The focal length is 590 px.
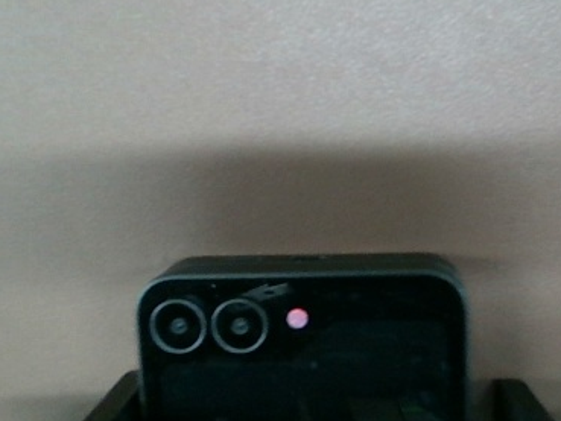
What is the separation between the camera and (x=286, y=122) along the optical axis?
0.440 feet

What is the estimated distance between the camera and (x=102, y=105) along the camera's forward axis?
0.141 meters

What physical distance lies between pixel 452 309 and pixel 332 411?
0.112ft

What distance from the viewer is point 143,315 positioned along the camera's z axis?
0.131 metres

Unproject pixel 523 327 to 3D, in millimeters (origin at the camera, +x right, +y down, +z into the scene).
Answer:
(57, 28, 133)

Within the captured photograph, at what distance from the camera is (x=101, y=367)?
154 mm

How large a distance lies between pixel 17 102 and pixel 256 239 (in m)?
0.064

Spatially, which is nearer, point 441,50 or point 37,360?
point 441,50

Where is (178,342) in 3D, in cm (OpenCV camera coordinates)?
(-2.1, 2.8, 13.1)

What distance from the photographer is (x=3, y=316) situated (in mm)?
156

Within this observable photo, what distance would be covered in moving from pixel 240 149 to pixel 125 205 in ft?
0.101

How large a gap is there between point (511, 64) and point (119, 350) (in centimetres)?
11.4

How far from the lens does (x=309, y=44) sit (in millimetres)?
130

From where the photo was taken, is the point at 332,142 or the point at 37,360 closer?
the point at 332,142

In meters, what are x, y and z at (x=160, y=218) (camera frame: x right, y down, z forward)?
(-0.028, 0.001, 0.144)

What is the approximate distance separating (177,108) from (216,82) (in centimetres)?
1.1

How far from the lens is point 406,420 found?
127mm

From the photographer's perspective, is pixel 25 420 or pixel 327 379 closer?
pixel 327 379

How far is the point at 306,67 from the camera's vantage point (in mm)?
131

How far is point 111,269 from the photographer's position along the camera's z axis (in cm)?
14.8

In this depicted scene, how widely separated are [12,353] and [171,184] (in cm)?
5.9
